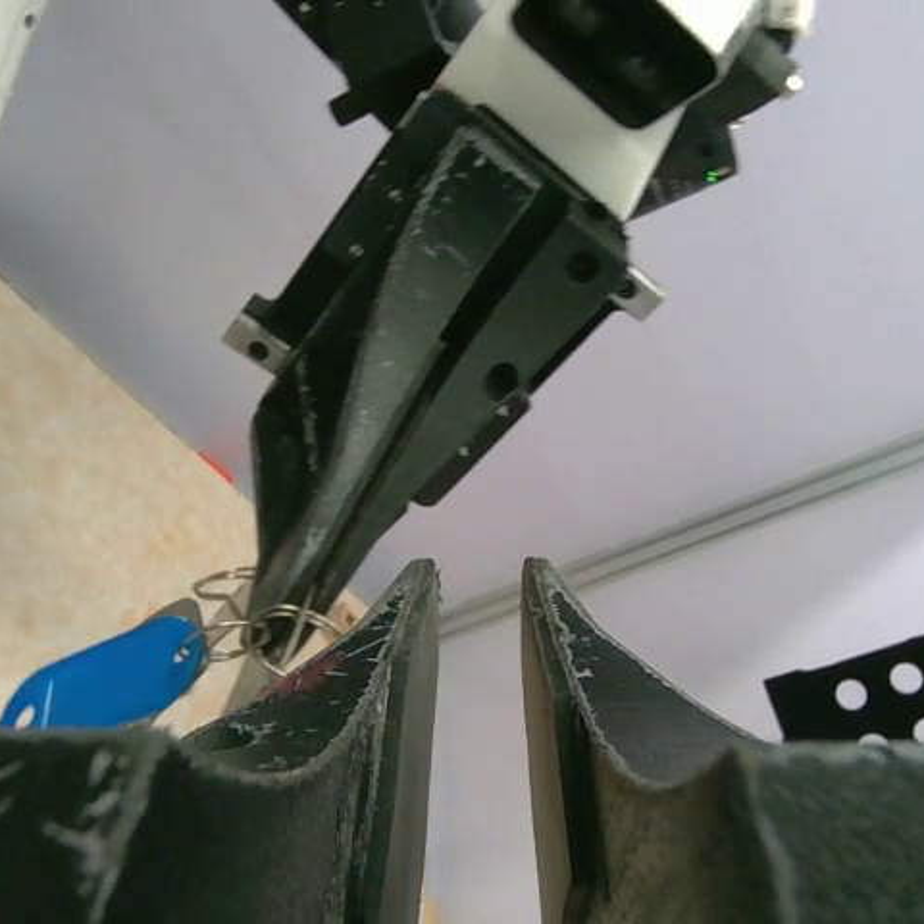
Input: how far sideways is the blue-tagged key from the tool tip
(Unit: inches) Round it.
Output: Left by 3 inches
